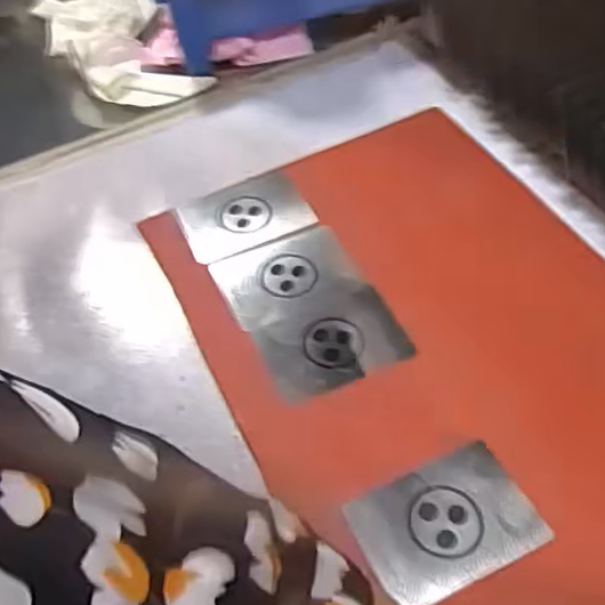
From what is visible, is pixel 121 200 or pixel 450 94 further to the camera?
pixel 450 94

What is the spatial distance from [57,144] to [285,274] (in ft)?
0.889

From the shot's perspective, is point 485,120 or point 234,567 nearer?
point 234,567

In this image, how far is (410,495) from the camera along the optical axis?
397mm

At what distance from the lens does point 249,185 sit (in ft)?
1.867

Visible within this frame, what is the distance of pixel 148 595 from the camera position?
0.226 m

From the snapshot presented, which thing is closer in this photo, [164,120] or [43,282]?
[43,282]

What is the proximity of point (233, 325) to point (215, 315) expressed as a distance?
0.017 m

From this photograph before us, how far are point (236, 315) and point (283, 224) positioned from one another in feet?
0.281

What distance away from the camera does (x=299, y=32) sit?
2.266ft

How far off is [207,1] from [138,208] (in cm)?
20.1

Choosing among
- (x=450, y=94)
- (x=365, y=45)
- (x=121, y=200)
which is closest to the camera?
(x=121, y=200)

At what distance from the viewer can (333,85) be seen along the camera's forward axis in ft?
2.151

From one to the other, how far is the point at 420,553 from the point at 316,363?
4.98 inches

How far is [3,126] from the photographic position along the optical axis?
0.666 meters

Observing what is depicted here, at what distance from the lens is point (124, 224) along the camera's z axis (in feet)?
1.810

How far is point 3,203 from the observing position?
575mm

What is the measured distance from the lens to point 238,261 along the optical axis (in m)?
0.513

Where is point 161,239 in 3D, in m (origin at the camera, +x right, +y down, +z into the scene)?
(-0.102, -0.046, 0.537)

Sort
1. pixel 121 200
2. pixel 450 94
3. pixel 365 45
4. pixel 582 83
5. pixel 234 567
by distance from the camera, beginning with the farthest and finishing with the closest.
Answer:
1. pixel 365 45
2. pixel 450 94
3. pixel 121 200
4. pixel 582 83
5. pixel 234 567

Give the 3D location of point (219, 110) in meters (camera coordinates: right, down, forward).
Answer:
(-0.072, -0.167, 0.643)

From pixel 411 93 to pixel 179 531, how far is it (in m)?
0.488

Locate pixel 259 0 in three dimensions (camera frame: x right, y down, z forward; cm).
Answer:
(-3.7, -26.0, 63.4)
